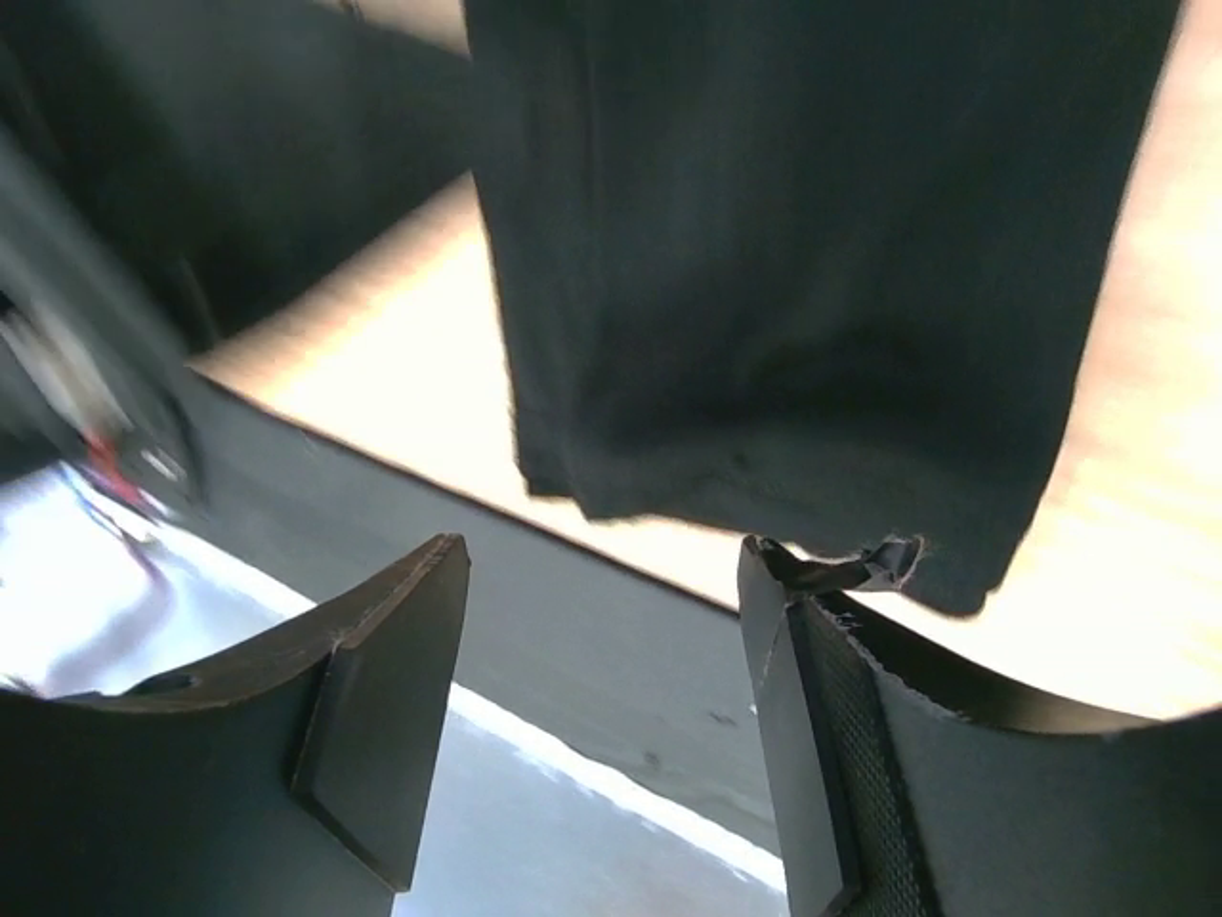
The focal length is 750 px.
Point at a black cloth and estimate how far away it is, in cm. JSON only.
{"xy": [799, 234], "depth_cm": 18.3}
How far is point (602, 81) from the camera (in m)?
0.189
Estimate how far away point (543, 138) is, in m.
0.205
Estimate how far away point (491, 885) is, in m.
0.445
